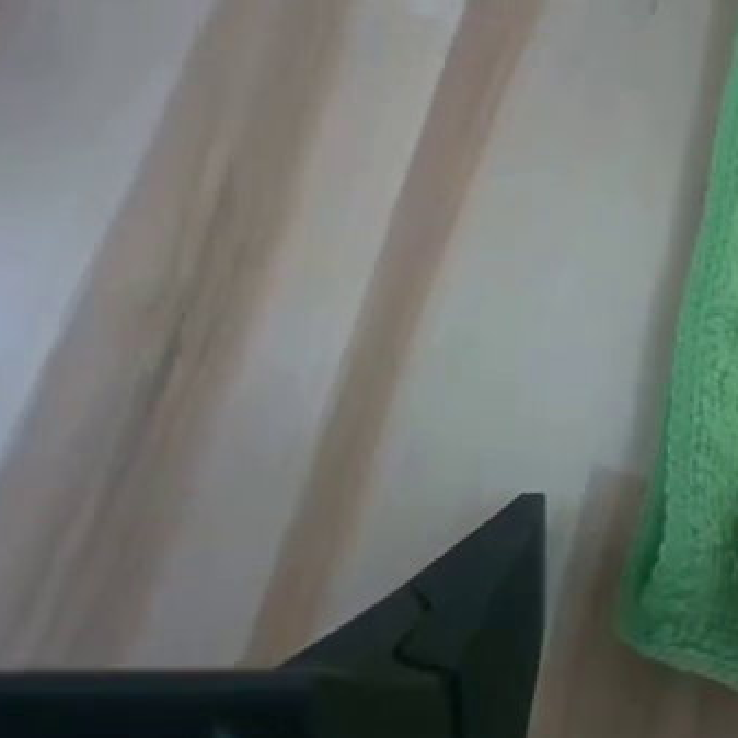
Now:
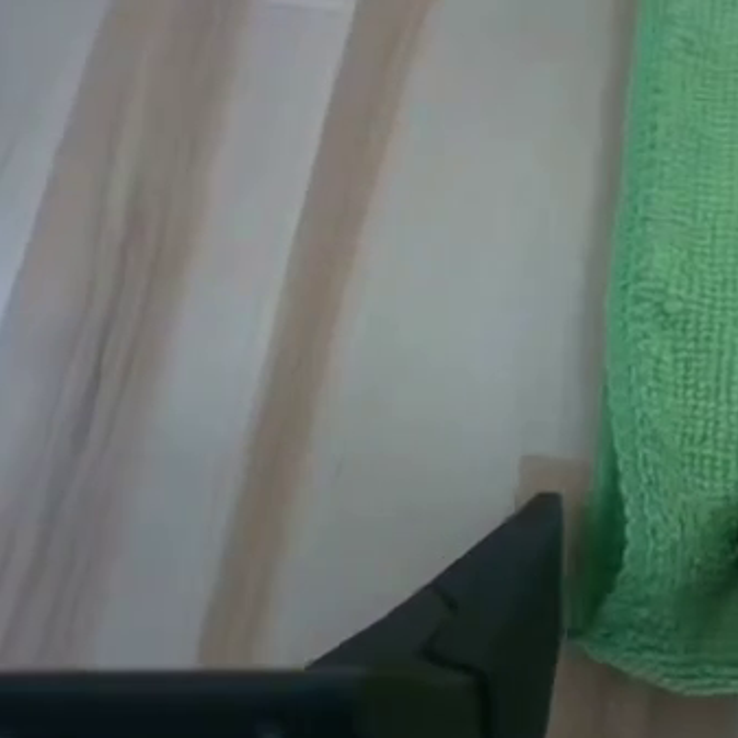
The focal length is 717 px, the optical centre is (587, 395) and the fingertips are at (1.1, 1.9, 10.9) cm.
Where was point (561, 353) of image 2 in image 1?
[634, 372]
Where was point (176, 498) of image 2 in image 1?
[243, 479]
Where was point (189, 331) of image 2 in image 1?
[271, 317]
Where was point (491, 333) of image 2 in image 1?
[568, 347]
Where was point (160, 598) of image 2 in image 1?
[218, 581]
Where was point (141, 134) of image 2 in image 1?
[238, 126]
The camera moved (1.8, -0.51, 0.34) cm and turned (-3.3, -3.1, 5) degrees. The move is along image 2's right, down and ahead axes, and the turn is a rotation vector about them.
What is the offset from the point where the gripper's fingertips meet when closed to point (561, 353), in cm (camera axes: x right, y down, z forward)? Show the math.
Match in image 1: (634, 372)
Lens distortion: small
With the camera's turn undone = (634, 372) rotated by (3.3, 3.1, -5) degrees = (669, 325)
Shift in x = 669 - 561 = 108 px
Pixels from centre = 669 - 587 = 82 px
Depth = (focal length * move right - pixels from centre * move ahead) / shift = (717 * 1.8 - 82 * 0.34) / 108 = (1290.6 - 27.88) / 108 = 1262.72 / 108 = 11.7 cm
Right of the camera = (x - centre x) * depth / focal length = (561 - 587) * 11.7 / 717 = -0.4 cm
Down from the camera = (y - centre y) * depth / focal length = (353 - 395) * 11.7 / 717 = -0.7 cm
Offset = (right, down, depth) - fingertips = (-0.4, -0.7, 11.7) - (1.1, 1.9, 10.9) = (-1.5, -2.6, 0.8) cm
Between the fingers? no
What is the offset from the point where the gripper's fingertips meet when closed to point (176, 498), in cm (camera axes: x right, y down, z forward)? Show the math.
Match in image 1: (243, 479)
Lens distortion: small
With the camera's turn undone = (243, 479) rotated by (3.3, 3.1, -5) degrees = (298, 463)
Shift in x = 298 - 176 = 122 px
Pixels from centre = 298 - 587 = -289 px
Depth = (focal length * move right - pixels from centre * move ahead) / shift = (717 * 1.8 - (-289) * 0.34) / 122 = (1290.6 - (-98.26)) / 122 = 1388.86 / 122 = 11.4 cm
Right of the camera = (x - centre x) * depth / focal length = (176 - 587) * 11.4 / 717 = -6.5 cm
Down from the camera = (y - centre y) * depth / focal length = (498 - 395) * 11.4 / 717 = 1.6 cm
Offset = (right, down, depth) - fingertips = (-6.5, 1.6, 11.4) - (1.1, 1.9, 10.9) = (-7.6, -0.3, 0.5) cm
Between the fingers? no
